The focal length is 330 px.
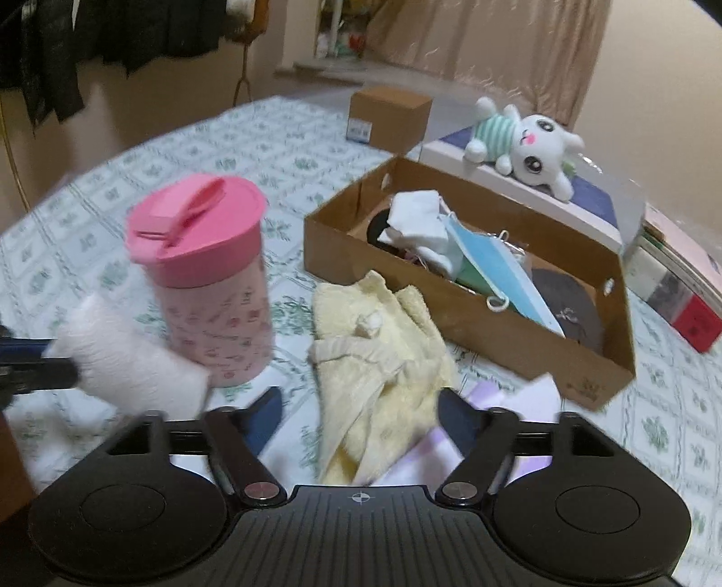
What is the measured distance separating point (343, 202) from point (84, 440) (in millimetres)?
337

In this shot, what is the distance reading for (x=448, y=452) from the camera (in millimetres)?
162

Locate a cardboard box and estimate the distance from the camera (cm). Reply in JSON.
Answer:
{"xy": [474, 316], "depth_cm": 26.5}

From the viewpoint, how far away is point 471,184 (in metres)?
0.401

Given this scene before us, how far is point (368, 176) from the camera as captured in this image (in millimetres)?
374

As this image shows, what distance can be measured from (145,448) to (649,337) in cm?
53.1

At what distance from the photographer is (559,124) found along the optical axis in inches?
55.68

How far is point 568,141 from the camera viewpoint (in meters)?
0.404

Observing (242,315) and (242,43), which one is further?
(242,43)

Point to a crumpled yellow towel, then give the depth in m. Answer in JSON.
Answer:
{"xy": [375, 361], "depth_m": 0.205}

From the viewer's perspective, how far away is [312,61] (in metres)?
1.436

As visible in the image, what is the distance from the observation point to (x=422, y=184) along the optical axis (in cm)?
43.5

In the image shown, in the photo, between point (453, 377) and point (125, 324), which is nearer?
point (125, 324)

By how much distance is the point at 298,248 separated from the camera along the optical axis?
0.363m

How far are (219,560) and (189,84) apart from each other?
1.705 meters

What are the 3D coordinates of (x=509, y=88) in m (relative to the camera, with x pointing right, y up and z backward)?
(0.885, 1.322, -1.529)

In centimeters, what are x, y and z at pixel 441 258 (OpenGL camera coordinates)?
(8.0, 5.3, -32.1)

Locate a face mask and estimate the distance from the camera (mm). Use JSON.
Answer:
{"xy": [497, 267], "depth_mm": 332}

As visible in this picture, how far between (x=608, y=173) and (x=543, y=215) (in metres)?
0.889

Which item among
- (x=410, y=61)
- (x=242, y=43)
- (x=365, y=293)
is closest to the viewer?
(x=365, y=293)
